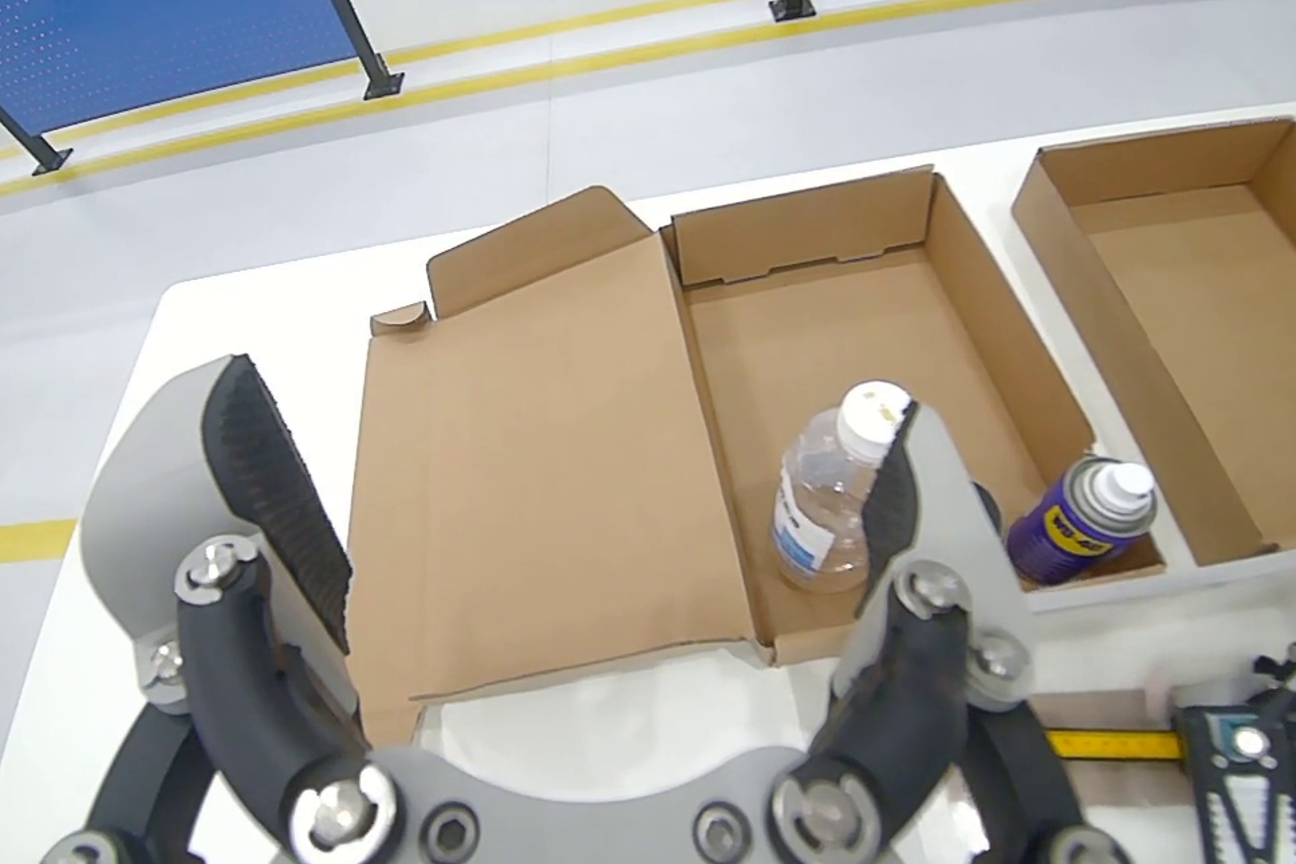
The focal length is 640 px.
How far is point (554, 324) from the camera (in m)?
0.496
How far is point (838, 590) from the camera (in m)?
0.391
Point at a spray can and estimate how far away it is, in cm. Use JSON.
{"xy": [1084, 517], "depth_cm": 31.1}
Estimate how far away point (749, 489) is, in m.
0.445
